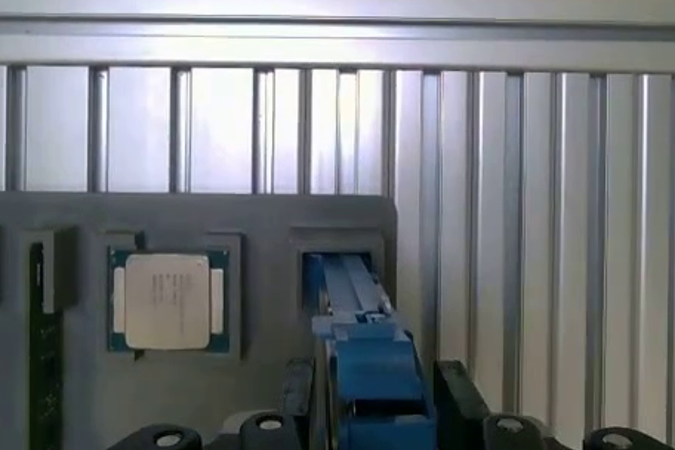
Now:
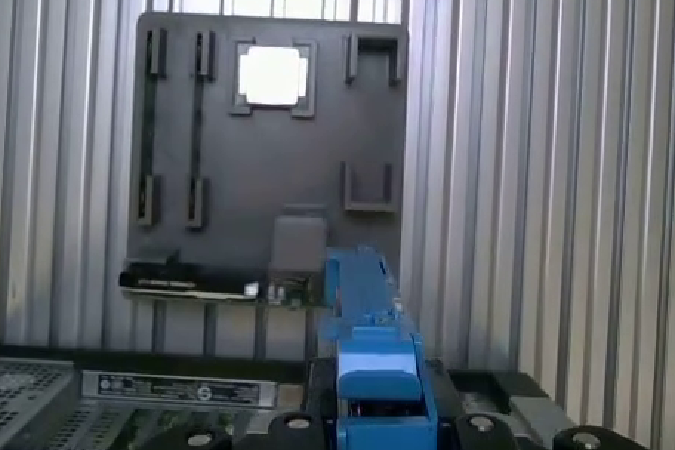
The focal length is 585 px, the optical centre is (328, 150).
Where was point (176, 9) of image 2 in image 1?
[19, 184]
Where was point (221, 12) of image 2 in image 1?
[91, 185]
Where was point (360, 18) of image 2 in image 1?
[315, 185]
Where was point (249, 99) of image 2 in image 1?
[130, 343]
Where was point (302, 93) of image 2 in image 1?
[218, 329]
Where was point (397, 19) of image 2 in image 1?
[376, 184]
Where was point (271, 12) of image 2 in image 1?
[172, 182]
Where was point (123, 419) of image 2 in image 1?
out of view
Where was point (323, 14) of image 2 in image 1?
[254, 180]
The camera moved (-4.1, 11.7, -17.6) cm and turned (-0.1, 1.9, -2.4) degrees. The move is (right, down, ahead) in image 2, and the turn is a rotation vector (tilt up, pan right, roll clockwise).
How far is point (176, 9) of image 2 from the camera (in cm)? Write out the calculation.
Same point in image 1: (19, 184)
Lens distortion: small
Without the rotation = (19, 184) rotated by (0.1, -1.9, 2.4) degrees = (-7, 170)
Disparity in x = -7 - 176 = -183 px
Pixels from centre = -7 - 328 = -335 px
Depth = (focal length × move right - pixels from centre × move ahead) / disparity = (585 × (-4.1) - (-335) × (-17.6)) / (-183) = (-2398.5 - 5896) / (-183) = -8294.5 / (-183) = 45.3 cm
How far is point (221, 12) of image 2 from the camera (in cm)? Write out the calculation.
Same point in image 1: (91, 185)
Lens distortion: small
Without the rotation = (91, 185) rotated by (0.1, -1.9, 2.4) degrees = (67, 174)
Disparity in y = 174 - 12 = 162 px
Pixels from centre = 174 - 150 = 24 px
Depth = (focal length × move down - pixels from centre × move ahead) / disparity = (585 × 11.7 - 24 × (-17.6)) / 162 = (6844.5 - (-422.4)) / 162 = 7266.9 / 162 = 44.9 cm
